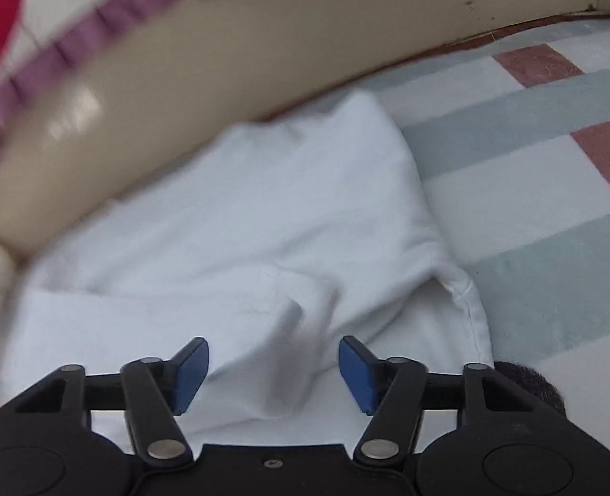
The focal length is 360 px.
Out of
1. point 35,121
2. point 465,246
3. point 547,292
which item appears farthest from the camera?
point 35,121

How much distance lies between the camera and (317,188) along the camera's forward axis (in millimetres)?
245

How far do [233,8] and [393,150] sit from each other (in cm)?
19.2

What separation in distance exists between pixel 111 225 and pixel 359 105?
31.0 centimetres

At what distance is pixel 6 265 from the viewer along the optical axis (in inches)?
18.23

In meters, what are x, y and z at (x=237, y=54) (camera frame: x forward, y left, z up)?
(0.300, 0.059, 0.182)

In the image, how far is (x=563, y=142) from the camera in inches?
7.68

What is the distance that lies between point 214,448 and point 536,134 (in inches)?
10.43

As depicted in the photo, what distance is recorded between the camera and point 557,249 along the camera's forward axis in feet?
0.54

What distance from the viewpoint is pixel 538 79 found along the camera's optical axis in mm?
235

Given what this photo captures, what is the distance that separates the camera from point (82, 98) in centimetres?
30.6

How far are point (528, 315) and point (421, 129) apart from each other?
16.5 centimetres

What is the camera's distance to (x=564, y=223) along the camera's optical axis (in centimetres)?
16.9

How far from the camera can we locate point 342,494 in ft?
0.15

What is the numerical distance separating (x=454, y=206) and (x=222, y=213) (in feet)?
0.58

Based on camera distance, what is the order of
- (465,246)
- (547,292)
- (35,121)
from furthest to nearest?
1. (35,121)
2. (465,246)
3. (547,292)

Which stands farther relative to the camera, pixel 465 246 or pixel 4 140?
pixel 4 140

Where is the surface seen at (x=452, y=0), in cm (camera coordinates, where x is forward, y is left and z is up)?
(26.1, -14.4, 23.2)

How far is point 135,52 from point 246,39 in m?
0.11

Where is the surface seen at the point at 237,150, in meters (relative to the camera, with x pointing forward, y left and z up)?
(0.319, 0.060, 0.089)

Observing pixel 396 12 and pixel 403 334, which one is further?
pixel 396 12

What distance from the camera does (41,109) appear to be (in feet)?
0.99

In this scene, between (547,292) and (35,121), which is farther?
(35,121)
